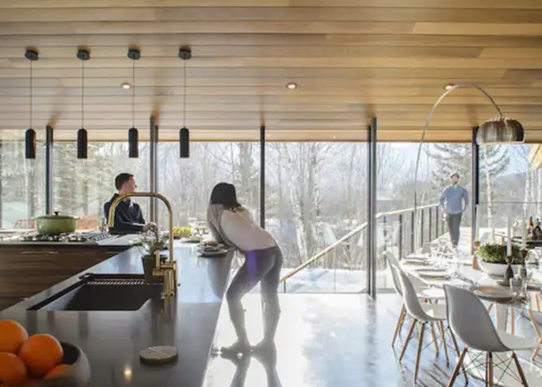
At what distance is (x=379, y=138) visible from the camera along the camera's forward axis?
21.3 feet

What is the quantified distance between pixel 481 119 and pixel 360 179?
1.74 meters

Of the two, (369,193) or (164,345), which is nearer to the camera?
(164,345)

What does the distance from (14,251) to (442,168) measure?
566 centimetres

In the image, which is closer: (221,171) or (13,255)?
(13,255)

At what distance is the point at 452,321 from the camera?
9.59ft

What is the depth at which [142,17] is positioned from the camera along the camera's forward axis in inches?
138

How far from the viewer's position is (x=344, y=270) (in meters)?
6.33

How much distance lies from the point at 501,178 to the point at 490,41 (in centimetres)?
296

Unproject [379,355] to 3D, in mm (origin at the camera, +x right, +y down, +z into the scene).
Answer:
(950, 1416, 3821)

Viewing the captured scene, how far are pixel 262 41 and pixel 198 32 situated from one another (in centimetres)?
55

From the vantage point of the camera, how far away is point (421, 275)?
3.48 m

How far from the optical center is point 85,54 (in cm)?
406

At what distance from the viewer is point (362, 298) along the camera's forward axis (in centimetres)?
583

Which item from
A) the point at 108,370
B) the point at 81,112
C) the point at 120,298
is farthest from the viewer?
the point at 81,112

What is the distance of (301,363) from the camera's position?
3662 millimetres

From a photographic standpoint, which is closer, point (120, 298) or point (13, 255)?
point (120, 298)

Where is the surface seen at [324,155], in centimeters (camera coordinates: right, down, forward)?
(78, -55, 640)

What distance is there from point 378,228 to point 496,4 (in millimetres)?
3475

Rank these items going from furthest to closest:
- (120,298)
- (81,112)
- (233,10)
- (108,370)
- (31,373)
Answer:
(81,112)
(233,10)
(120,298)
(108,370)
(31,373)

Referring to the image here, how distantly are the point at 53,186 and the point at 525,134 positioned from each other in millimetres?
6536

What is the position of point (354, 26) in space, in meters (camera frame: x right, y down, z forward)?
(0.68, -1.37, 3.63)

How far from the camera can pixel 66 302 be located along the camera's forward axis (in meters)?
2.10
